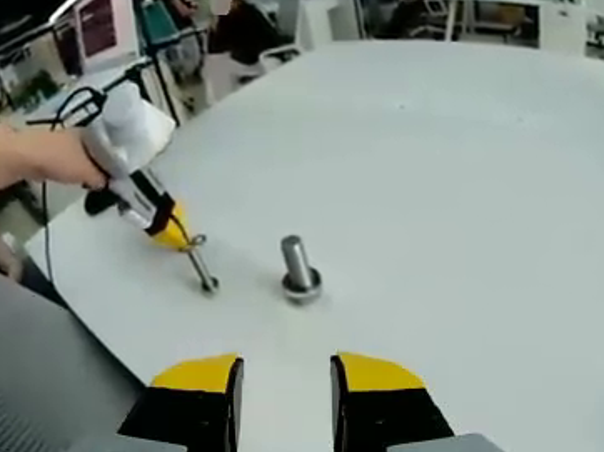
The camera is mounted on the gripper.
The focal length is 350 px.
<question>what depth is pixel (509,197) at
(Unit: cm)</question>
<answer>37.0 centimeters</answer>
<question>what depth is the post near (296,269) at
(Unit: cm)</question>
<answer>30.4 centimeters</answer>
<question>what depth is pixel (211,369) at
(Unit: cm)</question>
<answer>9.5 centimeters</answer>
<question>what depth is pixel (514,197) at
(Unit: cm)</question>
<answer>36.8 centimeters</answer>
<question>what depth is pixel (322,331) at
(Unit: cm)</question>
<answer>29.5 centimeters</answer>
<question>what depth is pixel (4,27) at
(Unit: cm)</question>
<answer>316.3 centimeters</answer>
